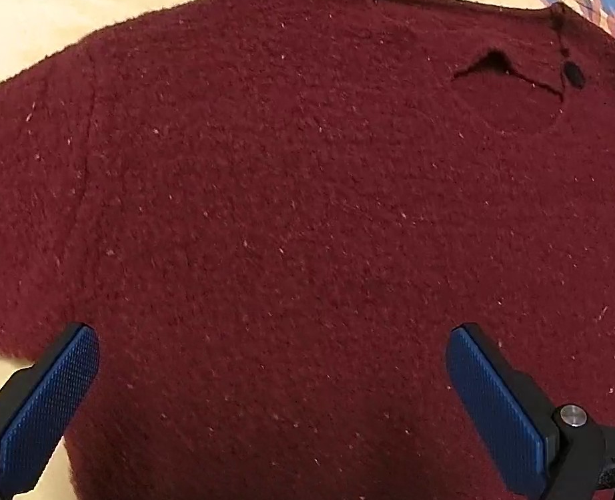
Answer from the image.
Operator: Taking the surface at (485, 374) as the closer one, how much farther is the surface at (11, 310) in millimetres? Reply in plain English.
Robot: It's 58 mm farther away.
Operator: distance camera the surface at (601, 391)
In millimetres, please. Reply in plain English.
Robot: 193 mm from the camera.
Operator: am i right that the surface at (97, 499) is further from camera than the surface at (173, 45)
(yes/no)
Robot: No.
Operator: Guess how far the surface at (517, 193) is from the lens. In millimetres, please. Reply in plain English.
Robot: 208 mm or so.
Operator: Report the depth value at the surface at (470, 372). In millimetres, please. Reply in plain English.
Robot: The surface at (470, 372) sits about 101 mm away.
